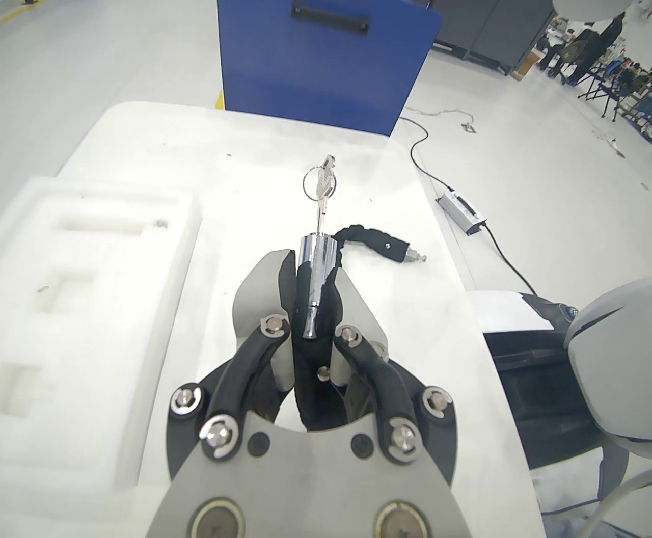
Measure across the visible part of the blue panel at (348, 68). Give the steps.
Real span ≈ 40.9 cm
Endpoints: (221, 68), (420, 68)
Apparent span = 420 - 221 = 199 px
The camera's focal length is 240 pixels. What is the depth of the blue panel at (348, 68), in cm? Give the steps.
Depth = focal length × real span / apparent span = 240 × 40.9 / 199 = 49.3 cm
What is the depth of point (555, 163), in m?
2.152
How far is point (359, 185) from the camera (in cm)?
43.5
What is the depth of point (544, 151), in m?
2.228
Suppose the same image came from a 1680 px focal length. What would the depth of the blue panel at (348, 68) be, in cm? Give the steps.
Depth = focal length × real span / apparent span = 1680 × 40.9 / 199 = 345.3 cm
